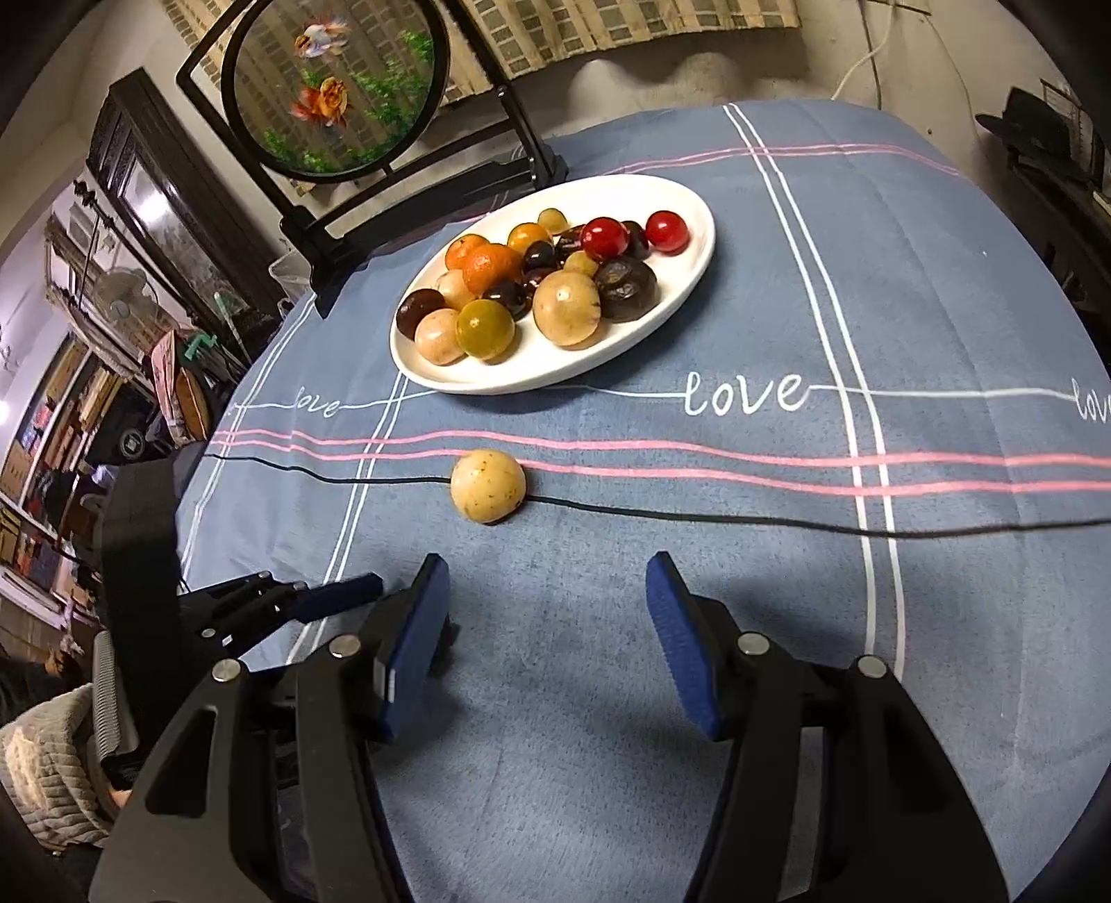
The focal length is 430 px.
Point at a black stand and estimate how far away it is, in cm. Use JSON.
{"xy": [492, 189], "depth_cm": 41.7}
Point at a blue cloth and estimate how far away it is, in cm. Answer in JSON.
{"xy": [764, 556], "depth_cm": 15.5}
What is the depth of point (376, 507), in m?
0.27
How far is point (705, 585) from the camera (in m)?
0.16
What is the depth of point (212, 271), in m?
1.15
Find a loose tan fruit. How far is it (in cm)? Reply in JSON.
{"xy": [488, 485], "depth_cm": 20.4}
